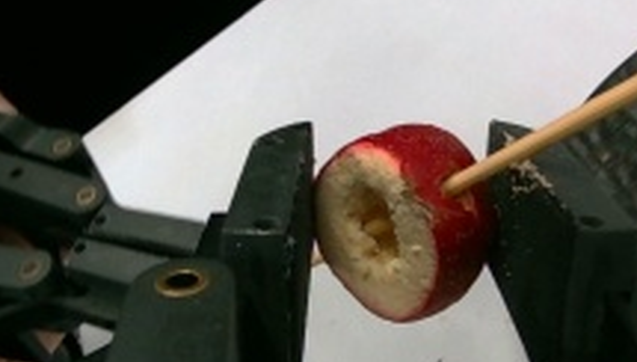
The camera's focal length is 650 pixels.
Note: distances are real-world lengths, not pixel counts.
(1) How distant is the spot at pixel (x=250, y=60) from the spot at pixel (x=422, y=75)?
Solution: 14.4 centimetres
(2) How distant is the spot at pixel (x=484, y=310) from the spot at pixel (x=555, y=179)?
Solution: 14.3 centimetres
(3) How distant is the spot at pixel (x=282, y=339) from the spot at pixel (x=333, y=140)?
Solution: 24.7 centimetres
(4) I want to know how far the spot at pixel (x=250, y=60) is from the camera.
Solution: 42.0 centimetres
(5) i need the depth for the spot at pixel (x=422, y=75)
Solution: 31.4 centimetres
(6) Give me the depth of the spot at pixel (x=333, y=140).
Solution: 32.0 centimetres
